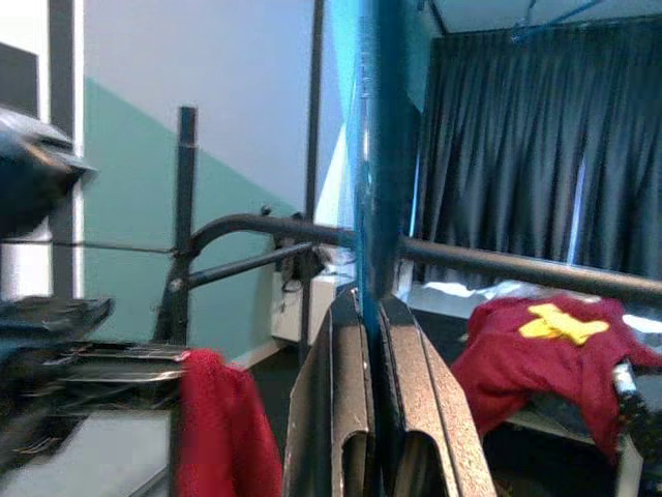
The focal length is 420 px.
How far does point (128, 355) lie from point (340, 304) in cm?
13.2

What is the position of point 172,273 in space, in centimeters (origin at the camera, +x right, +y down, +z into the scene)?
(-19.5, 3.6, 50.8)

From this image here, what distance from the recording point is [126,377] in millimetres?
169

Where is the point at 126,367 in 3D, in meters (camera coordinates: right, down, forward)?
(-0.085, 0.051, 0.172)

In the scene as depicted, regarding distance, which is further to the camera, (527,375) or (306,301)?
(527,375)

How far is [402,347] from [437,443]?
0.059ft

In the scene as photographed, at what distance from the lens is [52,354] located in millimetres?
166

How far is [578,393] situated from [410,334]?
122.1 cm

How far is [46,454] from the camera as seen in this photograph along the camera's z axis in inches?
6.58

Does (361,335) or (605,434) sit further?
(605,434)

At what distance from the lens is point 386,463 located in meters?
0.068

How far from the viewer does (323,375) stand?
2.82 inches

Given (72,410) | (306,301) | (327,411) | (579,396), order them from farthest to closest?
(579,396) → (306,301) → (72,410) → (327,411)

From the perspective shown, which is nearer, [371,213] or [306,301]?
[371,213]

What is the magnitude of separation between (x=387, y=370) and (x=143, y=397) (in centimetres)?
13.7

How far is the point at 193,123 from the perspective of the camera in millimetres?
535

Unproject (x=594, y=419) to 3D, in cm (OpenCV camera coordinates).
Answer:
(65.2, 43.6, 103.7)

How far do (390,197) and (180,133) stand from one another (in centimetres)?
49.7

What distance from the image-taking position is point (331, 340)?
77 millimetres

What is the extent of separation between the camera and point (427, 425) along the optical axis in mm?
65

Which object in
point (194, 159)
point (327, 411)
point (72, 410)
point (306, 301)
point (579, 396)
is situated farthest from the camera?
point (579, 396)

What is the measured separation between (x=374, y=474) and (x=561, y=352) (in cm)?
131.1

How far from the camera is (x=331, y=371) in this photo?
7.1cm
